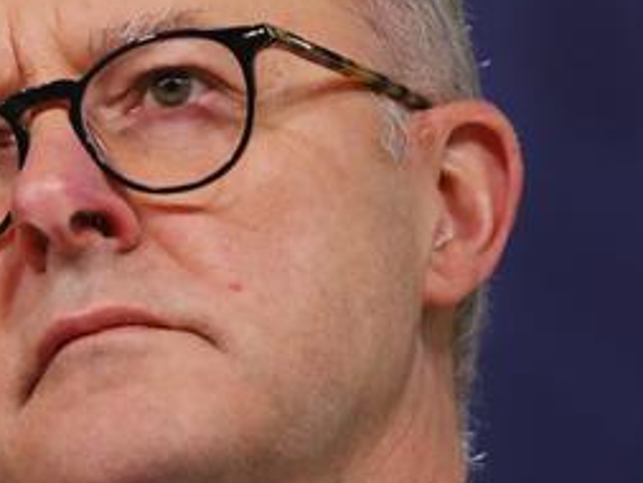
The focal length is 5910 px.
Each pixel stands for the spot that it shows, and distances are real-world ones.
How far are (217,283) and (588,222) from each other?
2910 millimetres

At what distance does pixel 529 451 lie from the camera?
18.6 ft

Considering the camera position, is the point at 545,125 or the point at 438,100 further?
the point at 545,125

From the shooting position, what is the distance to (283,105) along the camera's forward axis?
2.96 metres

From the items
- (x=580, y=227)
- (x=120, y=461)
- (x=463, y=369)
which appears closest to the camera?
(x=120, y=461)

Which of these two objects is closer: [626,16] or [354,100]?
[354,100]

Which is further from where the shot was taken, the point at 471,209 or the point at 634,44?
the point at 634,44

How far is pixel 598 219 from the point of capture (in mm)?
5721

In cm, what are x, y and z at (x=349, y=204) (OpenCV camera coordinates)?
(1, -2, 294)

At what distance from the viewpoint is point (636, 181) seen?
5.75 m

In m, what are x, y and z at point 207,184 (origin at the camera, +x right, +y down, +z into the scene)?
(-0.06, -0.03, 2.86)

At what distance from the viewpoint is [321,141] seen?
296 cm

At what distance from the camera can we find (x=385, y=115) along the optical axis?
3.06 metres

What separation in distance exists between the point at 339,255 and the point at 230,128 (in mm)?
90

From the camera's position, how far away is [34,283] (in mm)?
2877

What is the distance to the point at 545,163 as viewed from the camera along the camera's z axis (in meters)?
5.73

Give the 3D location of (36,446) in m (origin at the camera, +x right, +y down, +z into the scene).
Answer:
(-0.14, 0.10, 2.84)

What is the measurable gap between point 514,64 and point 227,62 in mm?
2821

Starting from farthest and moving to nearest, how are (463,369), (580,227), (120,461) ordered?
(580,227), (463,369), (120,461)

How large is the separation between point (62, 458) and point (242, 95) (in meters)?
0.23

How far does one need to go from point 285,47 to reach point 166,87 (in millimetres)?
76

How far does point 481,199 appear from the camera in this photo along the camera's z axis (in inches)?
126

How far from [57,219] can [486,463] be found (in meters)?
2.77
